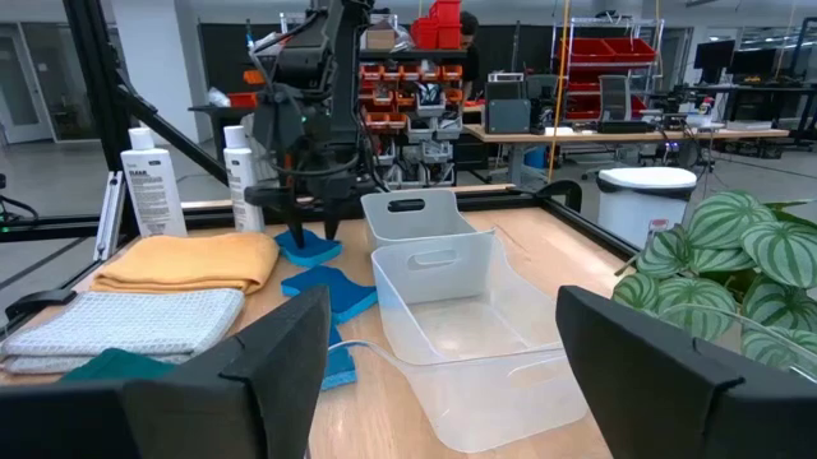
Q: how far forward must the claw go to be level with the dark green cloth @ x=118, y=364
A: Approximately 17.5 centimetres
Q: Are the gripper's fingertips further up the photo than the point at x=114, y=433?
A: Yes
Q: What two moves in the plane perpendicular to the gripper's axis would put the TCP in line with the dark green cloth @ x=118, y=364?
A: 24.9 centimetres left, then 16.1 centimetres down
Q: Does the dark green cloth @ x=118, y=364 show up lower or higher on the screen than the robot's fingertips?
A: Lower
